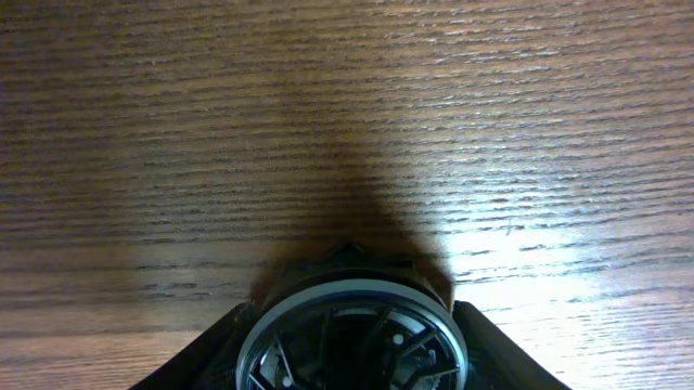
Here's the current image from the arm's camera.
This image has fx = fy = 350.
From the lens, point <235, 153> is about 8.4 centimeters away.
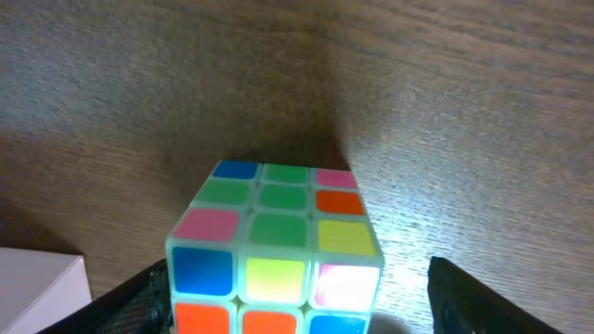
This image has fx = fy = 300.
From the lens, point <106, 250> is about 14.7 centimeters away.
